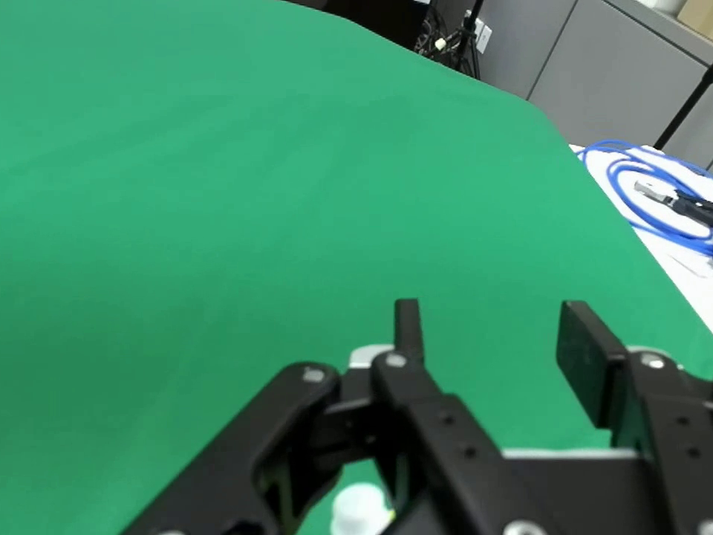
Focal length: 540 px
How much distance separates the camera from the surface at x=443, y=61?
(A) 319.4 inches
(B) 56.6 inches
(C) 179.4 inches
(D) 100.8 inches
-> (D)
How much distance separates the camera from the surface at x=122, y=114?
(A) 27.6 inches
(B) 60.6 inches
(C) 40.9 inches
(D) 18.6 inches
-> (D)
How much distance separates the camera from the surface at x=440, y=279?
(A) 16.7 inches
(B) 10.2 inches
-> (A)
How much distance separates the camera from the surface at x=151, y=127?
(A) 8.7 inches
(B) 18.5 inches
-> (B)
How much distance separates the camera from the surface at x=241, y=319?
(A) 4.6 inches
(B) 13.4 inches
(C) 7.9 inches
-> (B)
